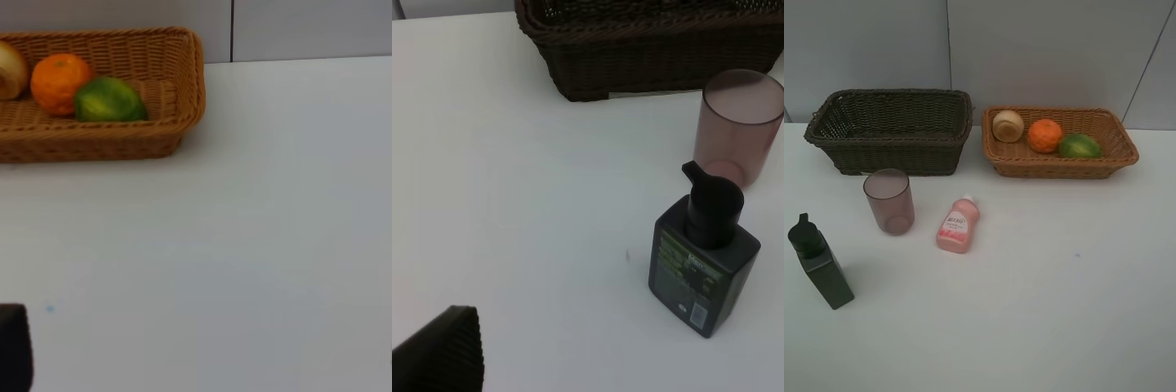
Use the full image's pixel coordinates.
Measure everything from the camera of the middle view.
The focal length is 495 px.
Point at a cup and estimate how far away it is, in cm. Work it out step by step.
Pixel: (741, 126)
Opposite edges: (700, 109), (773, 140)
Apparent size = √((773 - 700)² + (140 - 109)²) = 79 px
Real size ≈ 6.8 cm
Depth = focal length · real size / apparent size = 495 · 6.8 / 79 = 42.6 cm
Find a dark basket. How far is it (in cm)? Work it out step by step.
Pixel: (665, 48)
Opposite edges: (538, 50), (782, 50)
Apparent size = 782 - 538 = 244 px
Real size ≈ 26.1 cm
Depth = focal length · real size / apparent size = 495 · 26.1 / 244 = 52.9 cm
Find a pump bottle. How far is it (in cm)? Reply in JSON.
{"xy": [705, 265], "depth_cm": 32.1}
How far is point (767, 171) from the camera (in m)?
0.515
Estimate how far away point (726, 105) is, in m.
0.438
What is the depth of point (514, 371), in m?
0.380
